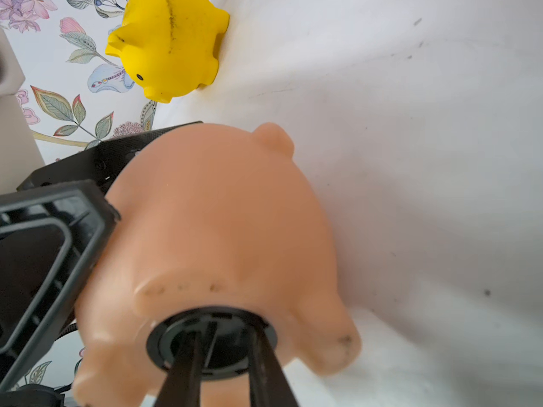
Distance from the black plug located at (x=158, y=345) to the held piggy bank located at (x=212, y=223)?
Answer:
Around 3.9 cm.
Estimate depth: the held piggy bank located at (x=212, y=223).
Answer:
Roughly 7.9 cm from the viewpoint.
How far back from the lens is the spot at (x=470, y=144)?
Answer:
The depth is 10.2 cm.
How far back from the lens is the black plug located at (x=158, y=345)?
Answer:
I'd say 8.4 cm.
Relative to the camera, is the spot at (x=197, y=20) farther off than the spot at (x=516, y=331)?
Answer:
yes
